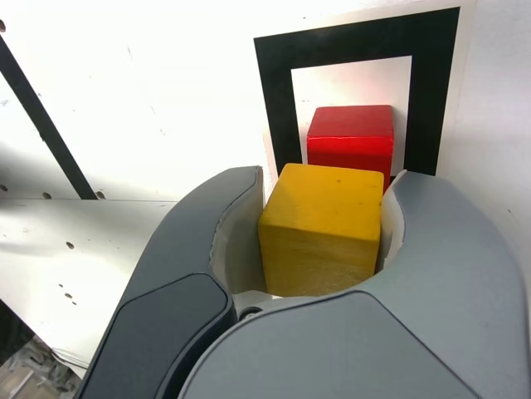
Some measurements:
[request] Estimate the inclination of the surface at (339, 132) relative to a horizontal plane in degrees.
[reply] 89
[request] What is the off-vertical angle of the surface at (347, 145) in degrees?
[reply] 85
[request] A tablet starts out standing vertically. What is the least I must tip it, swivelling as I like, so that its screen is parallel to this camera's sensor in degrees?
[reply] 50
